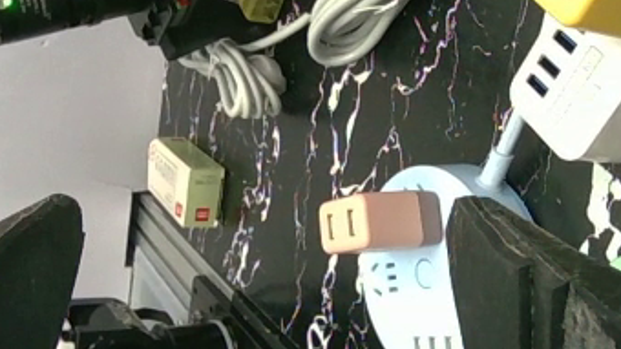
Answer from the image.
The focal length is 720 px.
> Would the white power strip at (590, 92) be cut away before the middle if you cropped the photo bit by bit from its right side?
yes
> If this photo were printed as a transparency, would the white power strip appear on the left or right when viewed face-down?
left
